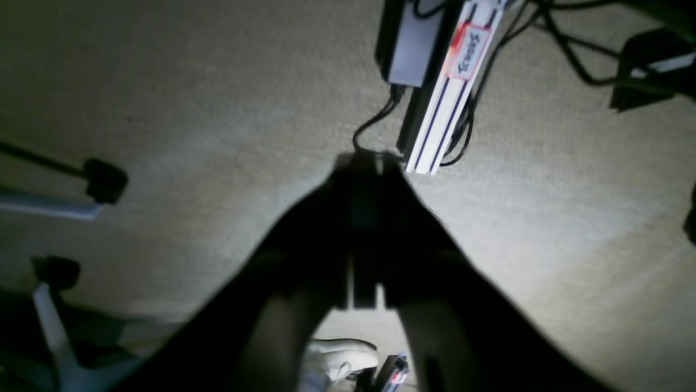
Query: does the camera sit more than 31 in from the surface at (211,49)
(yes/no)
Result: no
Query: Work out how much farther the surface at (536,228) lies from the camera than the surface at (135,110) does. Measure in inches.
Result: The range offset of the surface at (536,228) beyond the surface at (135,110) is 5.6 in.
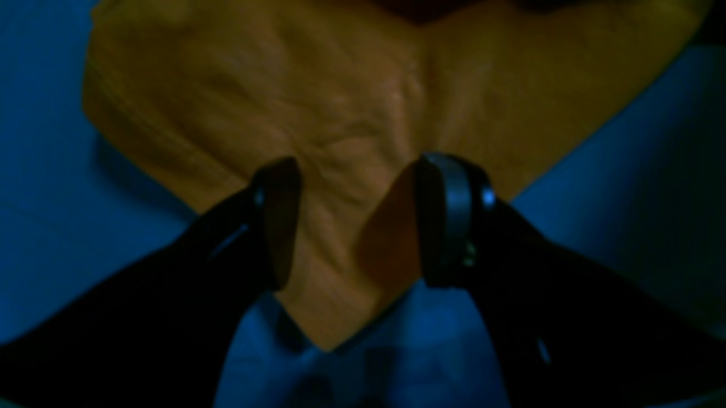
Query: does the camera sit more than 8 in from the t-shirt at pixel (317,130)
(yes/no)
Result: no
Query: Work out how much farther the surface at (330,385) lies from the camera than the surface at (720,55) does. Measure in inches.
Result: The range offset of the surface at (330,385) beyond the surface at (720,55) is 2.2 in.
